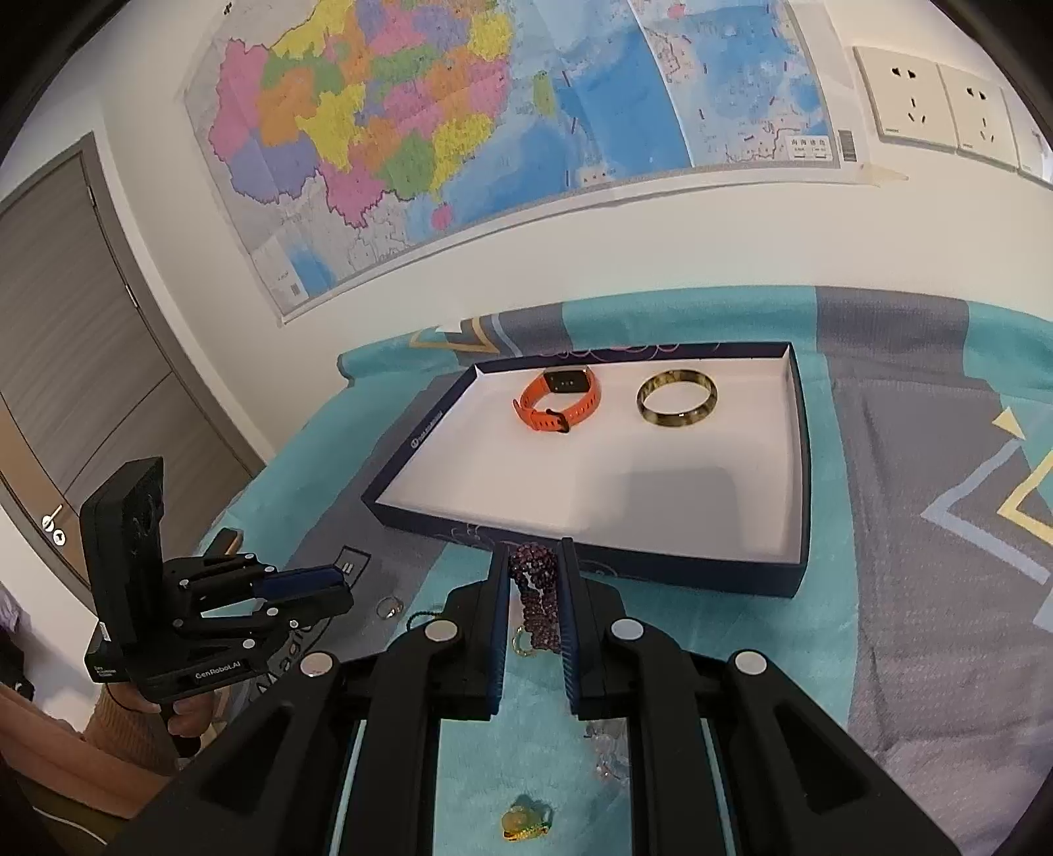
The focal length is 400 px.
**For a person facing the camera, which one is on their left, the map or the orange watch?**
the orange watch

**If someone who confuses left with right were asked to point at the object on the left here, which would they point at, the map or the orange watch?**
the orange watch

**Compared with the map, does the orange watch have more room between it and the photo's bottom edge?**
no

